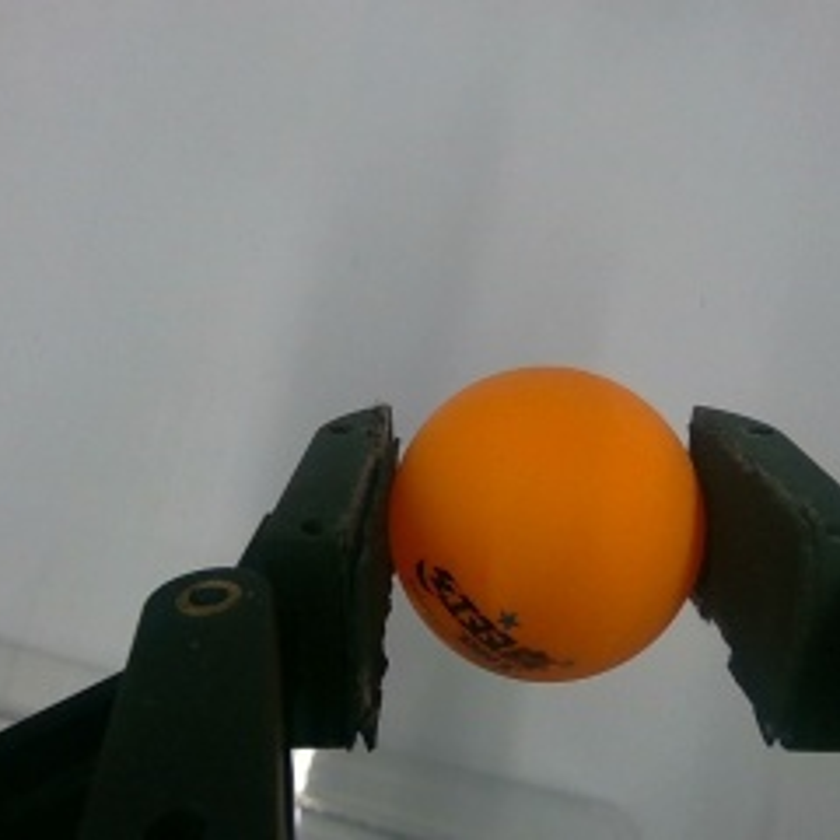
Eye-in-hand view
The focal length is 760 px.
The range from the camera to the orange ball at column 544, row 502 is seven centimetres.
